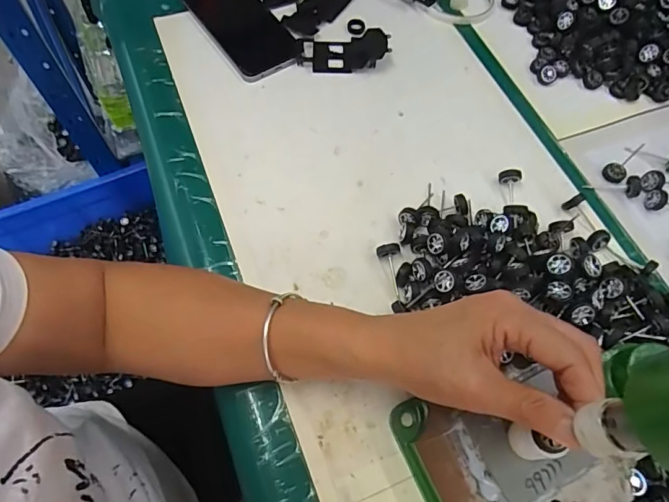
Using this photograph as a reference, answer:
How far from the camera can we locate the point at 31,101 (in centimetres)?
109.5

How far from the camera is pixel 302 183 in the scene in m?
0.425

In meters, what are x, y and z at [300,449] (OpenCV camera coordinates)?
(-0.024, 0.141, 0.327)

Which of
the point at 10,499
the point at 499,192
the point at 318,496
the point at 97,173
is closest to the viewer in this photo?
the point at 10,499

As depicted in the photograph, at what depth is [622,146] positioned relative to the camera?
463 millimetres

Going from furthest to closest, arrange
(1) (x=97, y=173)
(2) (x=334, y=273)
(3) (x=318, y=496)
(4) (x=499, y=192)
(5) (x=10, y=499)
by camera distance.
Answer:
(1) (x=97, y=173) → (4) (x=499, y=192) → (2) (x=334, y=273) → (3) (x=318, y=496) → (5) (x=10, y=499)

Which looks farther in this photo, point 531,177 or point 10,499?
point 531,177

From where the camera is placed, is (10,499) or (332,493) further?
(332,493)

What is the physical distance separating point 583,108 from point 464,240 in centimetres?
23.7

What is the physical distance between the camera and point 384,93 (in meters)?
0.474

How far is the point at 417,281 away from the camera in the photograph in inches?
14.57

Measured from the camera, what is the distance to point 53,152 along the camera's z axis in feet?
3.340

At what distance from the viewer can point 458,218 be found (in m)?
0.401

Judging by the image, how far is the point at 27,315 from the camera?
0.261 m

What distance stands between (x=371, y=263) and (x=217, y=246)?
0.132 metres

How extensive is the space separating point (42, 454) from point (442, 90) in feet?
1.485

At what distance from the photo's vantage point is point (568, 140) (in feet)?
1.518

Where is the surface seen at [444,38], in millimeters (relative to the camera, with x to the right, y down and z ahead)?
(123, -237, 515)

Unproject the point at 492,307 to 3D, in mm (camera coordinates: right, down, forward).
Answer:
(86, 31, 252)

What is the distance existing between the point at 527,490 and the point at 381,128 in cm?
32.8

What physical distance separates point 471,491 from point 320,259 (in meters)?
0.202

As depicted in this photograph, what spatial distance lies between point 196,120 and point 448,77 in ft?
0.874

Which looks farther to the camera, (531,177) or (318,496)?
(531,177)
